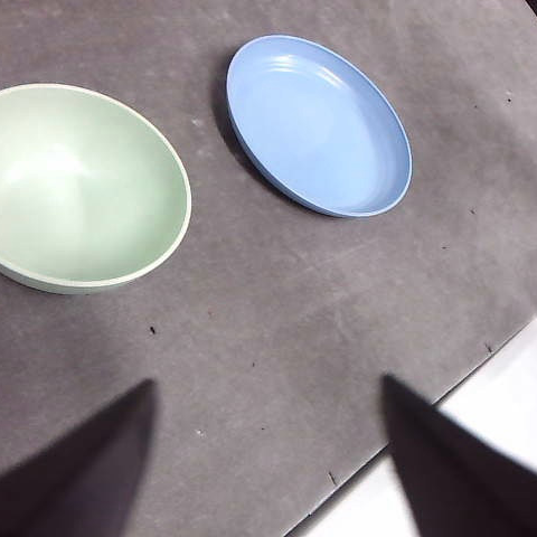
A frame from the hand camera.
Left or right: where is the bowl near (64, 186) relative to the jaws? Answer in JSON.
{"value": "left"}
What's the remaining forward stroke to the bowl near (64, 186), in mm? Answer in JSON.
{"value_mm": 230}
